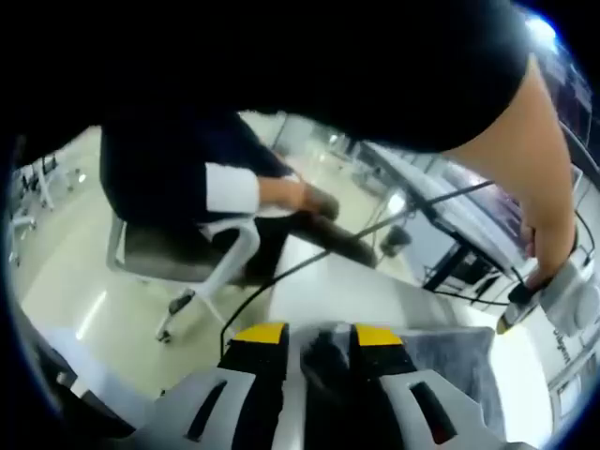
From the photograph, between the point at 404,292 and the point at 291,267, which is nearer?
the point at 291,267

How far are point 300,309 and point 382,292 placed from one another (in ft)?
0.374

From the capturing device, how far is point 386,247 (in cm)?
210.1

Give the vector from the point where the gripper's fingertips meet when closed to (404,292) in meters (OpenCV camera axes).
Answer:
(0.112, 0.024, 0.111)

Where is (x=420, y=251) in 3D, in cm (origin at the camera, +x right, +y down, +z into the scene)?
(119.6, 19.9, 197.6)

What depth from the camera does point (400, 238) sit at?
2.212 metres

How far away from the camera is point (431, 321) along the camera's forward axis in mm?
216

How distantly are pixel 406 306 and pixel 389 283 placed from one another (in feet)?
0.125

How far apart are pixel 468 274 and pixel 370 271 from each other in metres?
2.362

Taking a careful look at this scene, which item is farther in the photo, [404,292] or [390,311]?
[404,292]

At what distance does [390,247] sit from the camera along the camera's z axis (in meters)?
2.105

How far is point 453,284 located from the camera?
1885 mm

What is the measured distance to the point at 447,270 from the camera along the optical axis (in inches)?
16.89

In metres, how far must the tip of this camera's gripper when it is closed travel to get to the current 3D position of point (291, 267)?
0.072

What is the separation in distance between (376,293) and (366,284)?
17mm

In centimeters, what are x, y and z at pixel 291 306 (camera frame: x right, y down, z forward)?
(-1.7, 5.8, 15.3)

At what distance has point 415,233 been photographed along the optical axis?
2118 millimetres

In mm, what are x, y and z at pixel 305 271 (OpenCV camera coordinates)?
(-7, 37, 192)

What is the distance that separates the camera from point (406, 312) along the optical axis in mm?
208

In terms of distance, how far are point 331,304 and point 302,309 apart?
31mm

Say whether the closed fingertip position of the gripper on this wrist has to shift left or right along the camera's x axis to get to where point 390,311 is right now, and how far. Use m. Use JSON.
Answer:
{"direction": "right", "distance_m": 0.075}

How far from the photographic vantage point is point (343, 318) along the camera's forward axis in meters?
0.164

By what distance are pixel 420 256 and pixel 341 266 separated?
2092mm
